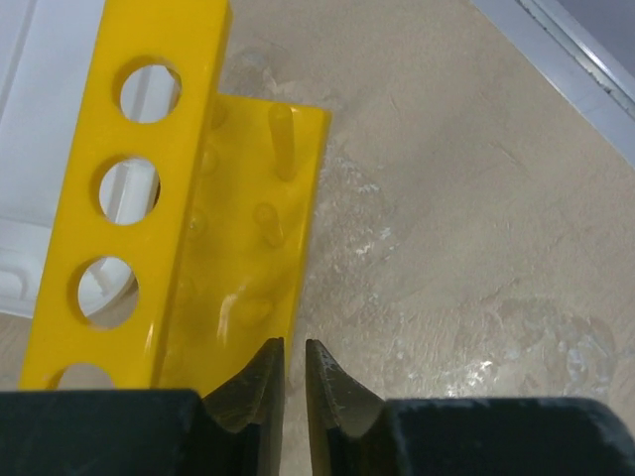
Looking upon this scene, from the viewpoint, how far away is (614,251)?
0.731 ft

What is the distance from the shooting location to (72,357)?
11.8 centimetres

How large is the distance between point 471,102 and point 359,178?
0.236ft

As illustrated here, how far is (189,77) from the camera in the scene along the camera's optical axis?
0.126 meters

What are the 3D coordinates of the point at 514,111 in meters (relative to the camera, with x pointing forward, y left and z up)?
(0.229, -0.103, 0.066)

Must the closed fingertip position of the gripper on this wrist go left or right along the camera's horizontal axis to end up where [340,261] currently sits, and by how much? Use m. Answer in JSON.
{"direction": "right", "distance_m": 0.019}

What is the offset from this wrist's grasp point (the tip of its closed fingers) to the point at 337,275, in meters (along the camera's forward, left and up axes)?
(0.071, -0.018, 0.019)

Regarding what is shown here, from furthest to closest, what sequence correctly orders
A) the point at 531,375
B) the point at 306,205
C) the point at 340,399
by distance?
the point at 531,375 > the point at 306,205 > the point at 340,399

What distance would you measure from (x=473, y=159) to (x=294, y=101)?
0.098 m

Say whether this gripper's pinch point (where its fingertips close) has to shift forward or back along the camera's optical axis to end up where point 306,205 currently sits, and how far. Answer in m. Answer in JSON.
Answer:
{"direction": "forward", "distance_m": 0.043}

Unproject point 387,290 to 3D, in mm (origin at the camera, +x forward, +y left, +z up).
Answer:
(217, -35, -26)

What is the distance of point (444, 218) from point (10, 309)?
8.34 inches

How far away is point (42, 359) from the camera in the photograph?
0.385 feet

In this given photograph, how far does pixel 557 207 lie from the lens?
0.224m

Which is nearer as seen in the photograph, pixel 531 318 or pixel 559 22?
pixel 531 318

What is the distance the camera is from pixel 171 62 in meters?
0.127

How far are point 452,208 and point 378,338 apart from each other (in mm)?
76

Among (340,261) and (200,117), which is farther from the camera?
(340,261)

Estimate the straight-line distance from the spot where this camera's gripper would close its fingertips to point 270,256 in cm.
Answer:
5.0

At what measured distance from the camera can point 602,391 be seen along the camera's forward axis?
0.705ft

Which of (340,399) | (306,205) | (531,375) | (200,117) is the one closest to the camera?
(340,399)

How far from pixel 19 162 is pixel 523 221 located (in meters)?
0.256

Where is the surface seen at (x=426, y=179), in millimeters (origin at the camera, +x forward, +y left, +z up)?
(224, -56, 30)

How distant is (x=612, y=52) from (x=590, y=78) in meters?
0.031

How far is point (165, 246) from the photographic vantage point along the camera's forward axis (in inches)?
4.82

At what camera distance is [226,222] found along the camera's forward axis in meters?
0.182

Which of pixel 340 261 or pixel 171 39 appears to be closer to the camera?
pixel 171 39
